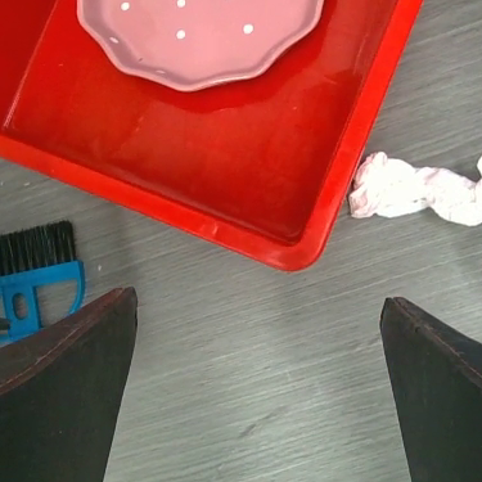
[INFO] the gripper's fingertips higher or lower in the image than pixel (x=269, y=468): higher
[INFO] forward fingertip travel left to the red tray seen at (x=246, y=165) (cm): 19.5
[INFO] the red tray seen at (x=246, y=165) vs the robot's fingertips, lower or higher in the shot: higher
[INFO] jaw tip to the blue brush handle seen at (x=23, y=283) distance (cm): 29.3
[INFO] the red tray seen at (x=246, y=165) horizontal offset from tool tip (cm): left 1.3
